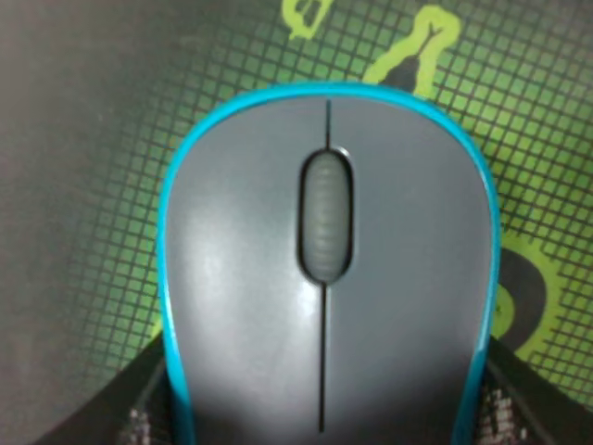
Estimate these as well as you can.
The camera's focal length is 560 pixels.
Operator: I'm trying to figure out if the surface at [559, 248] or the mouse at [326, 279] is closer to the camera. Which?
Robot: the mouse at [326, 279]
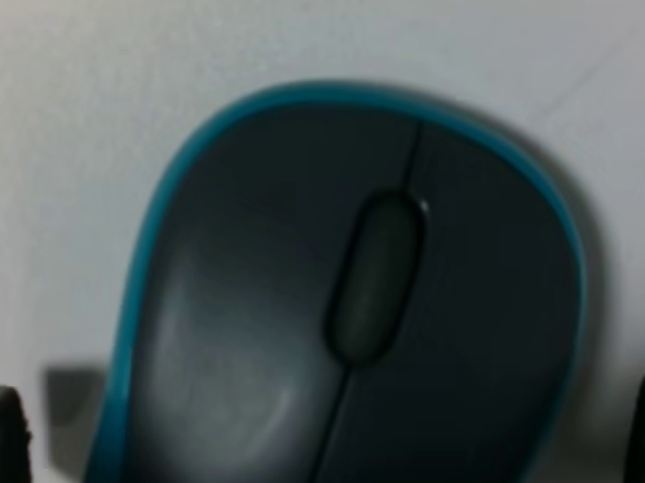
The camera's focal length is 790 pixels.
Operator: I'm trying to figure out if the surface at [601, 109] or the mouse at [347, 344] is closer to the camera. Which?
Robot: the mouse at [347, 344]
